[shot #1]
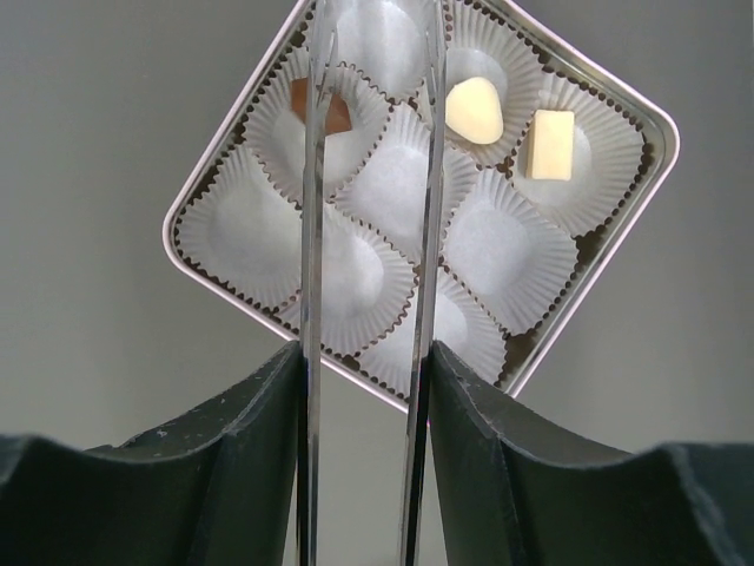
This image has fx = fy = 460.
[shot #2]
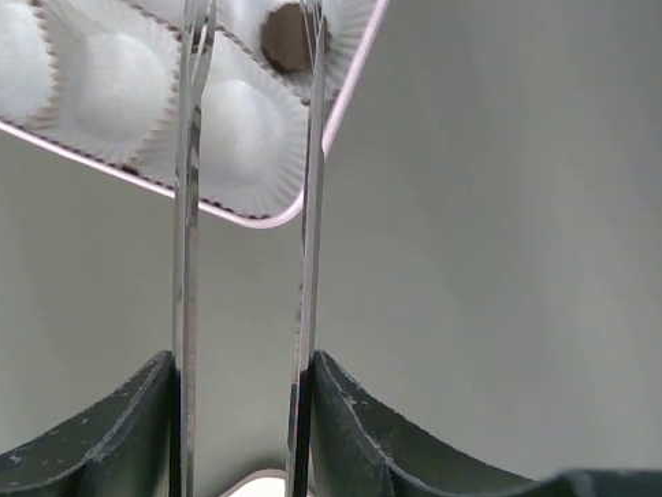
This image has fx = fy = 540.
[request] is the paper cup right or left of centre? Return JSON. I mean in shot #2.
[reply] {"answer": "left"}
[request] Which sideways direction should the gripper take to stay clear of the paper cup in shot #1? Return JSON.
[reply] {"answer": "right"}
